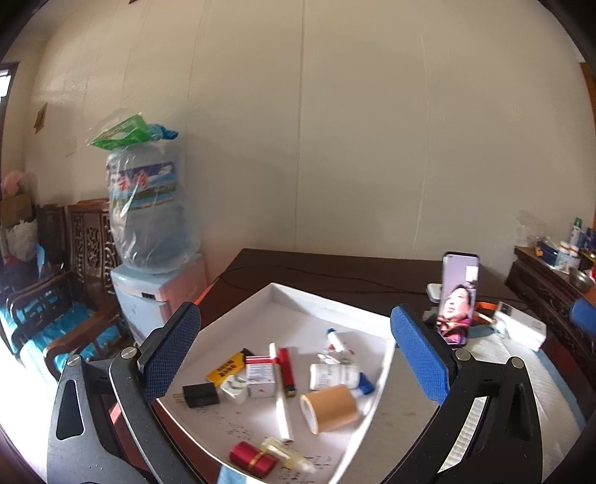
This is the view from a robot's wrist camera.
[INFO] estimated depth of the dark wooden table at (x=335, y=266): 24 inches.
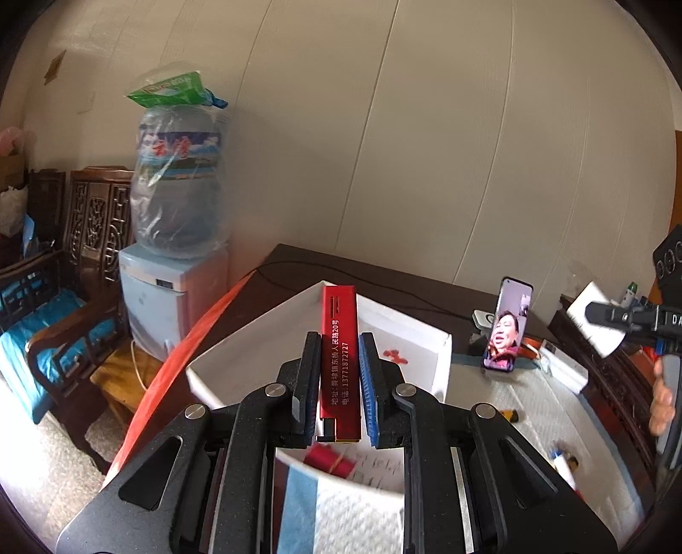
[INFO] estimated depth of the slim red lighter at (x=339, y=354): 4 inches.
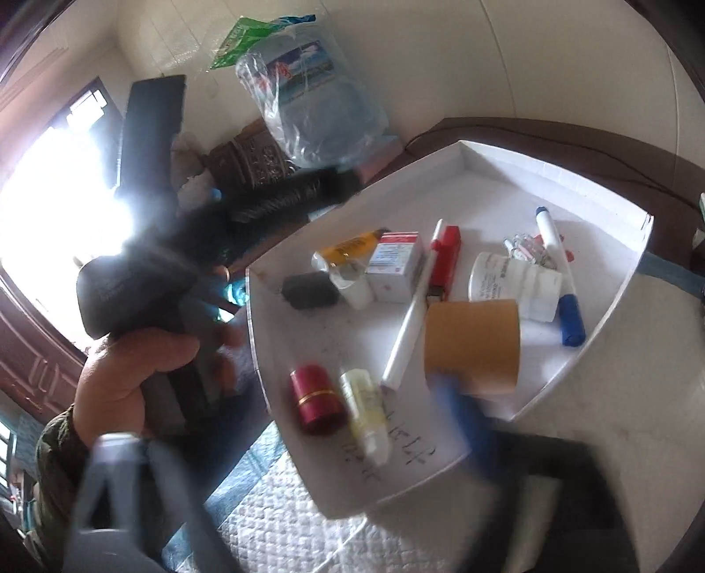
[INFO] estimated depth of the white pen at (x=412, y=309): 7 inches.
